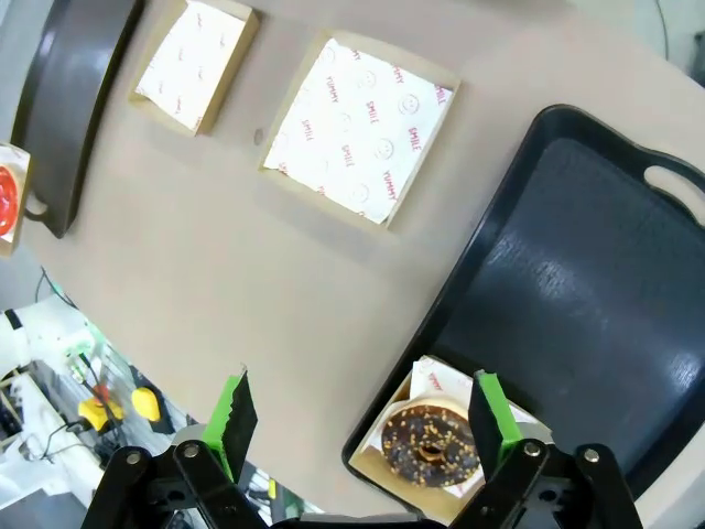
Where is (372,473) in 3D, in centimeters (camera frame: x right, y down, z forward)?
(1.9, 19.4, 35.5)

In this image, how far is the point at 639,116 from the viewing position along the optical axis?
0.253 m

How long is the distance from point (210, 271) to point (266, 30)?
0.261m

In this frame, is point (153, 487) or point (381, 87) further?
point (381, 87)

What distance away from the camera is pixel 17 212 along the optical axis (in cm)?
37.0

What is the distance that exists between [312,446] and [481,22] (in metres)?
0.454

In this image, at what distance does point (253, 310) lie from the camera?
40.5cm

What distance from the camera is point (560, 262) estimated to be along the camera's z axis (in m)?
0.295

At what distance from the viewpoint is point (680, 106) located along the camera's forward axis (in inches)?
9.30

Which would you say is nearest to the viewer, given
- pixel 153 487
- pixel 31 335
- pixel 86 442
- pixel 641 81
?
pixel 153 487

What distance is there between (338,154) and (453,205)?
0.361 feet

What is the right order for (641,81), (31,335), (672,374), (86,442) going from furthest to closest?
(86,442)
(31,335)
(672,374)
(641,81)

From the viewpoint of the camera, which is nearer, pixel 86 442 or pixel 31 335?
pixel 31 335

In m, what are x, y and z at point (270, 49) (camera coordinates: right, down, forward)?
(-0.082, -0.221, 0.347)

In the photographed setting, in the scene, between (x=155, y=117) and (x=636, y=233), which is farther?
(x=155, y=117)

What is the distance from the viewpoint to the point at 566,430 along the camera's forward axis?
0.314 m

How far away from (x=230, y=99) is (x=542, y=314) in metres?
0.360

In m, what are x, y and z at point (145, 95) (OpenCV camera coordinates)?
(-0.251, -0.215, 0.406)

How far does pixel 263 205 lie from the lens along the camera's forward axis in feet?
1.243

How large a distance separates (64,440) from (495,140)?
1134 millimetres

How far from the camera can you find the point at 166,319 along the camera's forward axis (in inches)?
17.81

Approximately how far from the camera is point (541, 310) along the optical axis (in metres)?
0.306

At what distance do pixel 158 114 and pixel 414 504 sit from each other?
19.79 inches
